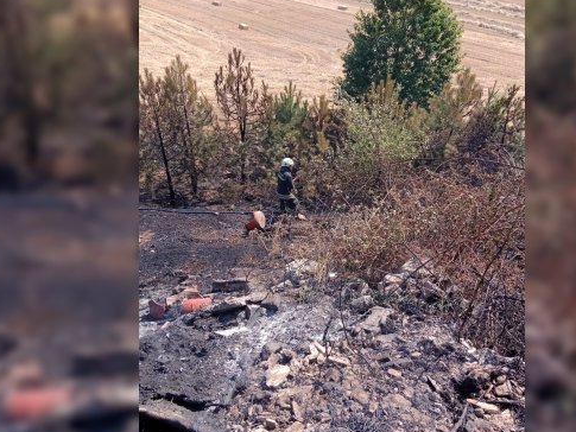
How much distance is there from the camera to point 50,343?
889 mm

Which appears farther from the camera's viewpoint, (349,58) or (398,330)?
(349,58)

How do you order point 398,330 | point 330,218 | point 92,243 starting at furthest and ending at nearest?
point 330,218
point 398,330
point 92,243

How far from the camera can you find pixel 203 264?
15.8ft

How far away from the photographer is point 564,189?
58 cm

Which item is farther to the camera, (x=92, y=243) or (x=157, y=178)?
(x=157, y=178)

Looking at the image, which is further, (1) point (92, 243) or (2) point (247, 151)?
(2) point (247, 151)

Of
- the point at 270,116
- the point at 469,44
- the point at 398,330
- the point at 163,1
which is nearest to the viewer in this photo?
the point at 398,330

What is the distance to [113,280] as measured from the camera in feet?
2.72

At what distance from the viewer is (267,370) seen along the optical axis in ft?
9.80

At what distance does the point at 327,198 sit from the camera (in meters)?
5.85

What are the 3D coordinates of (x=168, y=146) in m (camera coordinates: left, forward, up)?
(1.21, 6.49, 0.70)

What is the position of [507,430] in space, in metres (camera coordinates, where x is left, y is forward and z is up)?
(-0.83, 2.33, -0.81)

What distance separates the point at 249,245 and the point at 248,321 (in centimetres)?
162

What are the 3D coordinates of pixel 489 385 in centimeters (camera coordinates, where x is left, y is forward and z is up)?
(-85, 260, -71)

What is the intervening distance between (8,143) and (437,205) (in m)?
3.31

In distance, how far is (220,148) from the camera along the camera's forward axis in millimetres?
6544

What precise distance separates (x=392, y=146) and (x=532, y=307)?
4.74 m

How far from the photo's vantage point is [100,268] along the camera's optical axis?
0.84 metres

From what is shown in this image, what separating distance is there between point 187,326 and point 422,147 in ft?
10.2

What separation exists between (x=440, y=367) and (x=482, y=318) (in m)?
0.41

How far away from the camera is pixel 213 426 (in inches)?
99.0

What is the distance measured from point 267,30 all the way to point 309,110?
40.4 ft
